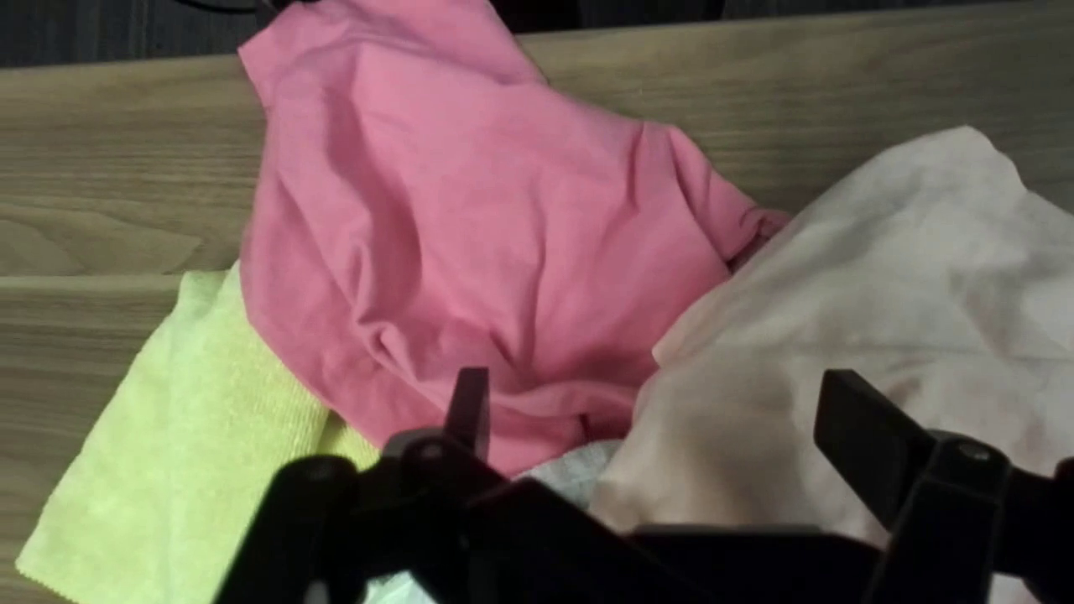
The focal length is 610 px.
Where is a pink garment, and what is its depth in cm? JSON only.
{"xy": [497, 227], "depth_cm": 23.7}
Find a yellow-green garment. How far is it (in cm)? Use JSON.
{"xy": [211, 416], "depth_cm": 23.7}
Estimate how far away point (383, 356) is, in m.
0.22
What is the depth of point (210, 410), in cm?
23.7
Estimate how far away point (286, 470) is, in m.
0.11
